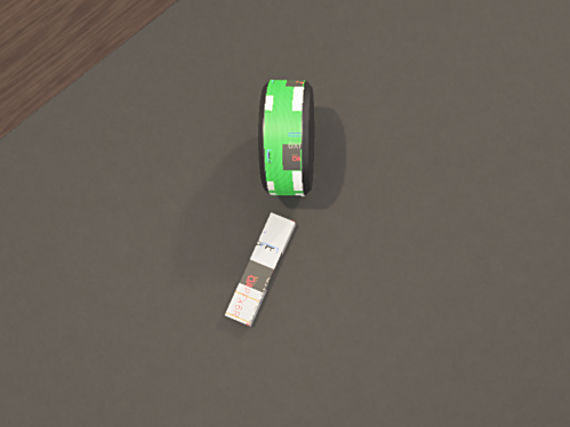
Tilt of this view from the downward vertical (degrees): 16
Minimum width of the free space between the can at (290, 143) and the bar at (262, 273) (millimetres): 17
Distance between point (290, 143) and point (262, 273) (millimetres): 109
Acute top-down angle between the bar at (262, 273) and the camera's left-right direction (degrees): 66
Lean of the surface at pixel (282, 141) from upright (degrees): 66
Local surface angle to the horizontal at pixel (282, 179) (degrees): 66
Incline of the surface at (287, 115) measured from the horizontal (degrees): 0
